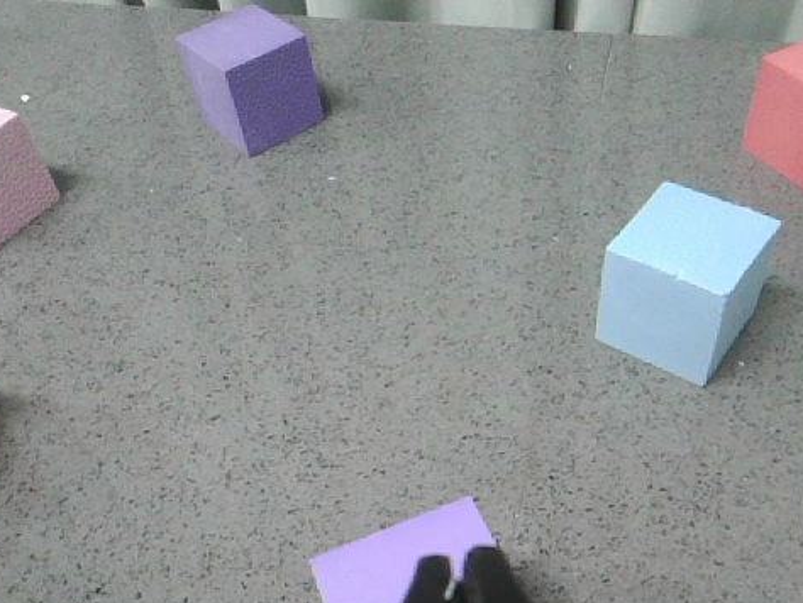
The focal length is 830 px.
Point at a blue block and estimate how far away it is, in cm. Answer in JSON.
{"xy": [688, 263], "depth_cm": 37.1}
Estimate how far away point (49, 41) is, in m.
0.655
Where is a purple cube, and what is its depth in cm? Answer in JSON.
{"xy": [248, 60], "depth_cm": 50.3}
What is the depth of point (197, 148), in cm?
55.1
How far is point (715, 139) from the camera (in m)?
0.527
